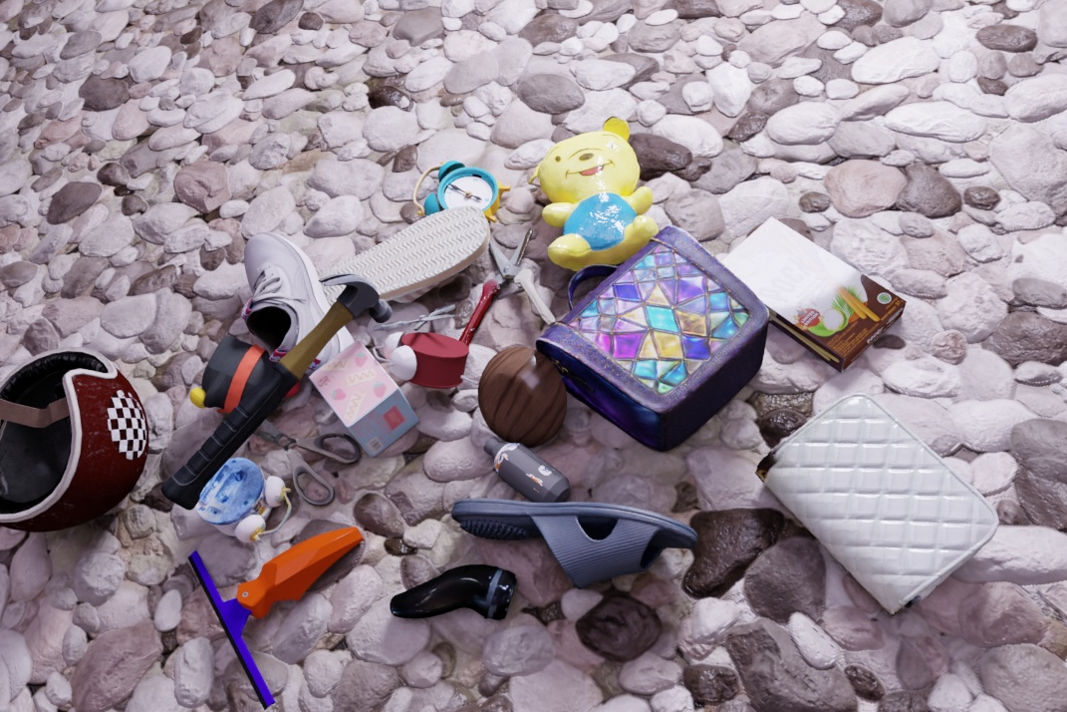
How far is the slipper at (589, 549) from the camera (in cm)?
96.2
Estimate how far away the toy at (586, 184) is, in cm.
118.2
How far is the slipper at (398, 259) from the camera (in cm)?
122.9
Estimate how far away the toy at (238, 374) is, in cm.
117.4
